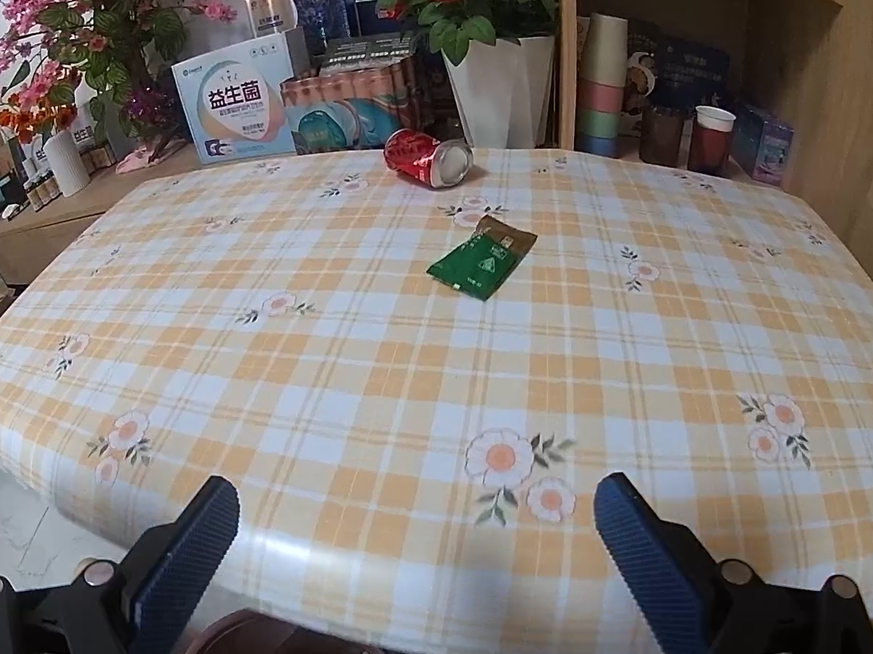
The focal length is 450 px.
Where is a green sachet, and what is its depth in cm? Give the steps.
Pixel: (475, 270)
Edge pixels: (466, 241), (508, 276)
Size in pixels = √((508 - 466)² + (276 - 241)²) = 55 px
Physical size ≈ 4.7 cm
Depth = focal length · physical size / size in pixels = 450 · 4.7 / 55 = 38.5 cm
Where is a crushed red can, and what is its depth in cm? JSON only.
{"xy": [436, 162], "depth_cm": 45.5}
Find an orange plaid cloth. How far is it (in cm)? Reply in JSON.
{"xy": [415, 443], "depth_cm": 26.1}
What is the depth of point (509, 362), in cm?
29.7
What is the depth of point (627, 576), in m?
0.088
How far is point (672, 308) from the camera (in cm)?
32.1
